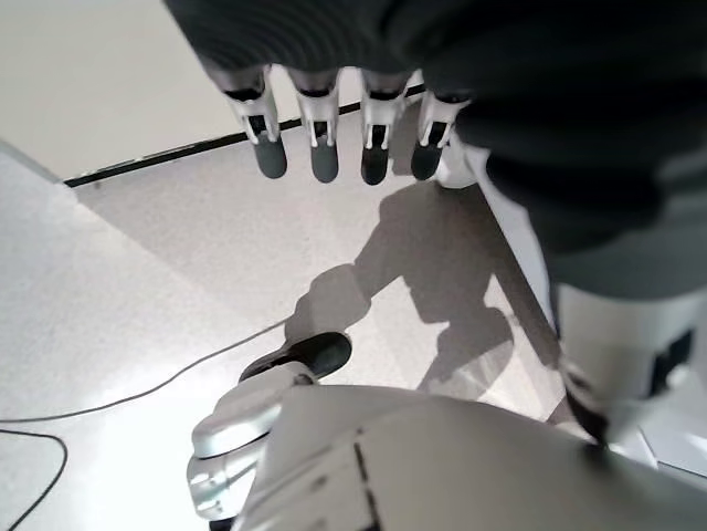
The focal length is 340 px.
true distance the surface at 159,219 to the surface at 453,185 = 58 centimeters
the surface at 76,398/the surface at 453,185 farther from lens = the surface at 453,185
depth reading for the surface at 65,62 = 43 centimeters
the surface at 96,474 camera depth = 53 centimeters
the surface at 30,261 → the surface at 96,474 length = 37 centimeters
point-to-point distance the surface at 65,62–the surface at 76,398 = 48 centimeters
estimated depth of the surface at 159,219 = 64 centimeters
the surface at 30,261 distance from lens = 58 centimeters
